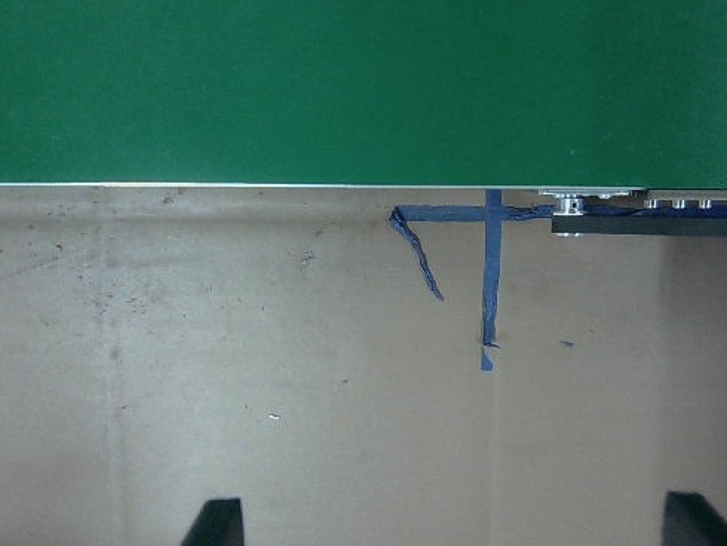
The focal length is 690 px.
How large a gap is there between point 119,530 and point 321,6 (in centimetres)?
36.3

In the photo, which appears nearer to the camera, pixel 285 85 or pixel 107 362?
pixel 285 85

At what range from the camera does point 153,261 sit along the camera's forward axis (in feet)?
1.478

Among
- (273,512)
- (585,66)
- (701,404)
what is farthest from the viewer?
(273,512)

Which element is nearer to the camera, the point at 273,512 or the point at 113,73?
the point at 113,73

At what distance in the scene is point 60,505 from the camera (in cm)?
47.7

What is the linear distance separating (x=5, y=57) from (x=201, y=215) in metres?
0.137

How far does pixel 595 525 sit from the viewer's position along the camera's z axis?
453 mm

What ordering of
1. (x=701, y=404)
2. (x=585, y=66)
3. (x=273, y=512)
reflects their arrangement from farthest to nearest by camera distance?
(x=273, y=512), (x=701, y=404), (x=585, y=66)

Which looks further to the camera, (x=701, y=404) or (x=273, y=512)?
(x=273, y=512)

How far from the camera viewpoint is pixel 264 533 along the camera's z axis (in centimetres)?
46.9

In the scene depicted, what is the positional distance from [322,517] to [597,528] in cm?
18.2

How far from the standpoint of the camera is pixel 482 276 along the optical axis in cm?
43.7

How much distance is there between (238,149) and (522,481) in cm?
27.9

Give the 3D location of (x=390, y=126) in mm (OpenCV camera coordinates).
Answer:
(14, -77, 360)

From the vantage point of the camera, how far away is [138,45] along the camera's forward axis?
36.4 cm

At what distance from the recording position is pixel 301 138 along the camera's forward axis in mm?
364

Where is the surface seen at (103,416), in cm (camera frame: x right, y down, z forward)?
(-17.2, 9.5, 46.6)

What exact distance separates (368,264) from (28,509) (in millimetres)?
284

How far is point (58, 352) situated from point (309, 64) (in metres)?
0.256

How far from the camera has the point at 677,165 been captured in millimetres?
352

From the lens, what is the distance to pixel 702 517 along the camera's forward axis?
0.422ft

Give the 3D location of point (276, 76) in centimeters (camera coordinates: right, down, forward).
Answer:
(-4.5, -10.3, 36.1)
